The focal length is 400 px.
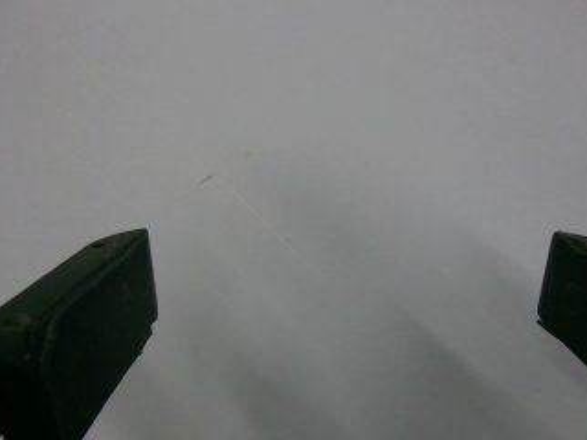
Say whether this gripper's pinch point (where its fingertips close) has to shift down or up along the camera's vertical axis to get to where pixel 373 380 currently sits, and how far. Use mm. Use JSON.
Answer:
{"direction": "down", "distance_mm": 41}

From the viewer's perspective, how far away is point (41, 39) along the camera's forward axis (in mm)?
210

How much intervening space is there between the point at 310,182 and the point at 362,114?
42 mm

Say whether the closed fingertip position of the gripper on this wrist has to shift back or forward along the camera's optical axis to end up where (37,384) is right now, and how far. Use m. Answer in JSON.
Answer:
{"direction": "back", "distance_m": 0.055}

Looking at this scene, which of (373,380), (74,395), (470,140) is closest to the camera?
(74,395)

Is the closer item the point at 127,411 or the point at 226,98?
the point at 127,411

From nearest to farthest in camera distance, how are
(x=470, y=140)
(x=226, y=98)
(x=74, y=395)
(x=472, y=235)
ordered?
(x=74, y=395) < (x=472, y=235) < (x=470, y=140) < (x=226, y=98)

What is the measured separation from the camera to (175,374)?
0.122 m

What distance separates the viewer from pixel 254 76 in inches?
7.36

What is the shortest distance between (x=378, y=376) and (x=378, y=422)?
1.2cm

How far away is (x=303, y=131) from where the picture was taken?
168 millimetres

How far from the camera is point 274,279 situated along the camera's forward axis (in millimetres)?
135

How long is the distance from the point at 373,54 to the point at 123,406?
177mm

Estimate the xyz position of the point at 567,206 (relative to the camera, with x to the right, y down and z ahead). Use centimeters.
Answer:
(10.2, -0.5, 14.3)

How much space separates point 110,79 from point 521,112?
7.36 inches

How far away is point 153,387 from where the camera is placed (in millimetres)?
120

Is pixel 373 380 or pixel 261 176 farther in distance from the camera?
pixel 261 176

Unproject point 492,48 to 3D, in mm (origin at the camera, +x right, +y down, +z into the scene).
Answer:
(98, -84, 190)

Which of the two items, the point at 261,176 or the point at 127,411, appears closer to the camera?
the point at 127,411

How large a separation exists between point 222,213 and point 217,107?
56 millimetres

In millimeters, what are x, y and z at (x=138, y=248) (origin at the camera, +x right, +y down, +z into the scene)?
(-31, 6, 83)

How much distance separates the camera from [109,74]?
0.633ft

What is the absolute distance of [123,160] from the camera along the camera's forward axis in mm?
165

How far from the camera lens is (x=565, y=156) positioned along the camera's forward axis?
154mm

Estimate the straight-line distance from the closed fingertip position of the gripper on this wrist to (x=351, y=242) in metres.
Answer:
0.029

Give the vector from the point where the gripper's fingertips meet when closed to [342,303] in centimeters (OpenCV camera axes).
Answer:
(0.1, 2.1, 1.7)
